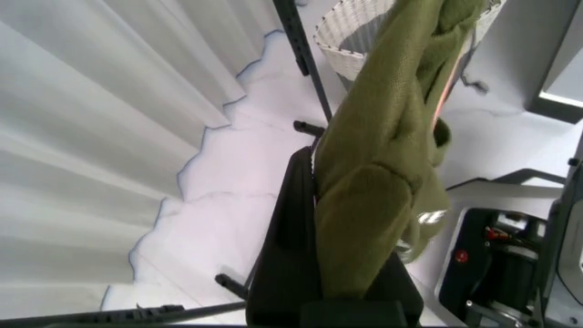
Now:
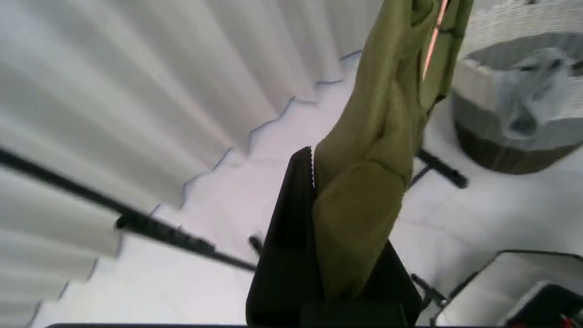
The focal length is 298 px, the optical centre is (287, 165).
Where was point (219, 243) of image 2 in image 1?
[189, 296]
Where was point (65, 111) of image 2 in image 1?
out of view
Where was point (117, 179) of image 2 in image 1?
[48, 282]
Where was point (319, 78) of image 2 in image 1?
[224, 101]
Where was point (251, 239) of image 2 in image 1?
[218, 277]
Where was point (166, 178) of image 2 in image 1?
[106, 256]
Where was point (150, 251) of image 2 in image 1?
out of view
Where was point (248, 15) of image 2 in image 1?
[129, 67]
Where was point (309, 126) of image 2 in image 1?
[231, 148]
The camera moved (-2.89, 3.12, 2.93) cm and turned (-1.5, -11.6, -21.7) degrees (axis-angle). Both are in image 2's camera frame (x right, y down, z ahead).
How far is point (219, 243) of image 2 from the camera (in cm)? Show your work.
Match in image 1: (189, 296)
Lens distortion: small
With the camera's turn undone = (189, 296) rotated by (1.5, 11.6, 21.7) degrees = (215, 248)
Shift in y = 248 - 243 = 5 px, too small to triangulate
Depth by eye ≈ 126.1 cm
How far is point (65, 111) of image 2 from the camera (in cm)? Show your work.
Match in image 1: out of view, so can't triangulate
Depth by eye ≈ 95.9 cm
